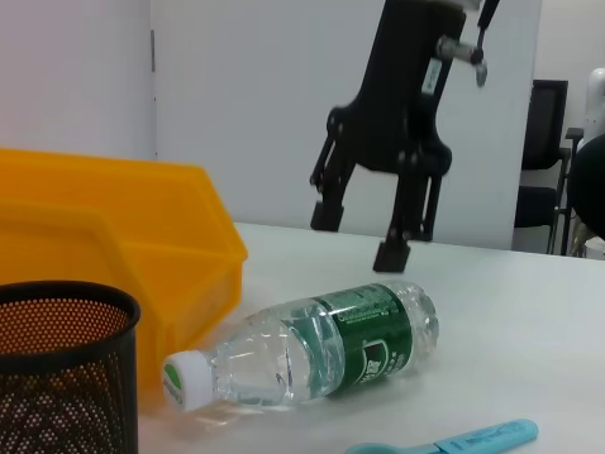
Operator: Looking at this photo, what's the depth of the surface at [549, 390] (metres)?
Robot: 0.495 m
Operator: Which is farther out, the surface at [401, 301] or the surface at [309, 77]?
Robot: The surface at [309, 77]
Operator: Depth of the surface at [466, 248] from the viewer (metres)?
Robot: 0.794 m
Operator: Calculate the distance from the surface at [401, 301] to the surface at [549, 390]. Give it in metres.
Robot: 0.114 m
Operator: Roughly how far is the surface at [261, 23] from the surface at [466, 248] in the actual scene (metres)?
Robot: 0.315 m
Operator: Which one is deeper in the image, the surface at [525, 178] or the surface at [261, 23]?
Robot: The surface at [525, 178]
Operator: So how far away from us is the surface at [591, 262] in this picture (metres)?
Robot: 0.762 m
